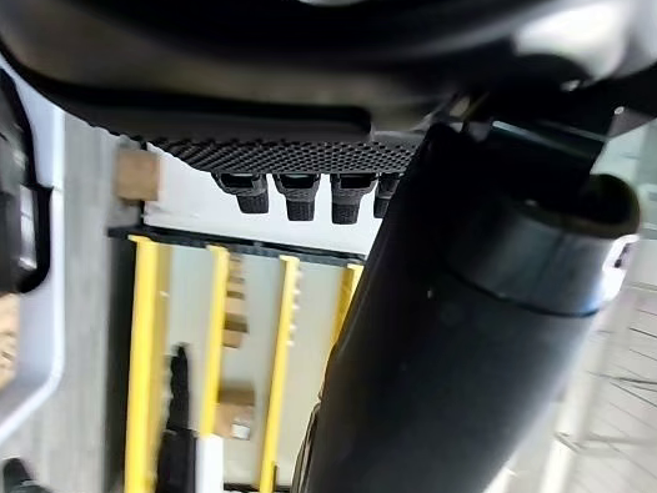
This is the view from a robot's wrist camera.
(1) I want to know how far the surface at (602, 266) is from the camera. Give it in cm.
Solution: Its depth is about 6 cm.
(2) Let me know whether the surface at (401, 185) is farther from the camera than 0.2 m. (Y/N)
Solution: N
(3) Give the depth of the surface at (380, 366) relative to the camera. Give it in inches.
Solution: That's 3 in.
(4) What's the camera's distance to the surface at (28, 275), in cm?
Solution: I'd estimate 56 cm.
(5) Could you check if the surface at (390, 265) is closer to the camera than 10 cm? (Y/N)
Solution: Y
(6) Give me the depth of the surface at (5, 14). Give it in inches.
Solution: The depth is 2 in.
